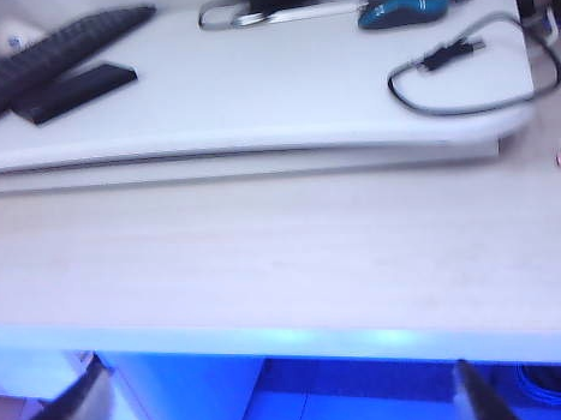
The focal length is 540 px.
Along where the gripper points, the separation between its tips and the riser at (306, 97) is 36.5 centimeters.
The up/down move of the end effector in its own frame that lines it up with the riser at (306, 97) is 12.2 centimeters down.
